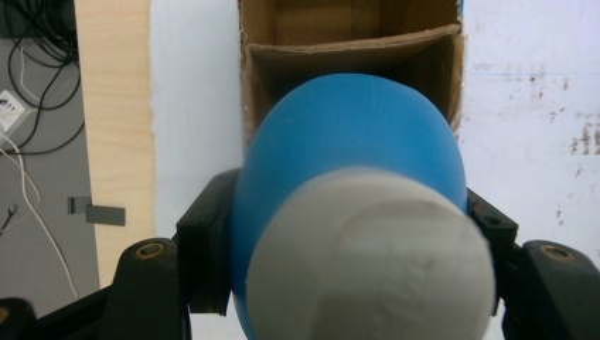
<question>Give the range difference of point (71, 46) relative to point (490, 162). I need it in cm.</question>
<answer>Estimated 63.7 cm.</answer>
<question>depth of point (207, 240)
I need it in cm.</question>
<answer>7.0 cm, roughly.</answer>
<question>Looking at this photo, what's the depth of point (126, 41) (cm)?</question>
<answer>That's 31.7 cm.</answer>
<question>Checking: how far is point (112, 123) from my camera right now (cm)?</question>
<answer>Estimated at 33.2 cm.</answer>
